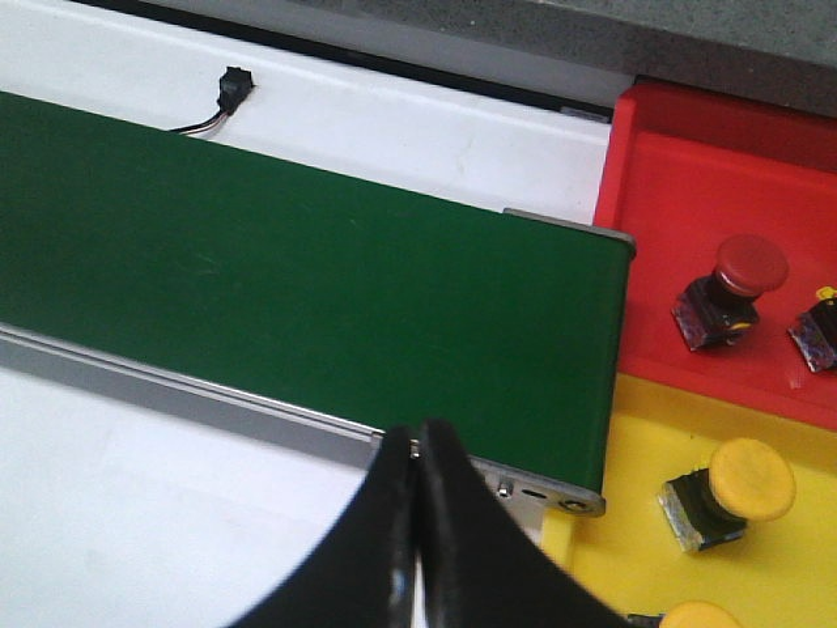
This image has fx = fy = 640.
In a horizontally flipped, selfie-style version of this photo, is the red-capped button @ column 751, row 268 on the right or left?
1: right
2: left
2: left
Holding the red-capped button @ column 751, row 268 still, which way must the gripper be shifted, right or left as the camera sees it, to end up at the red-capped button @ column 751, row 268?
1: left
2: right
2: right
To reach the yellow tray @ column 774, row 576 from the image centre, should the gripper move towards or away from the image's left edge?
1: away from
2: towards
1: away from
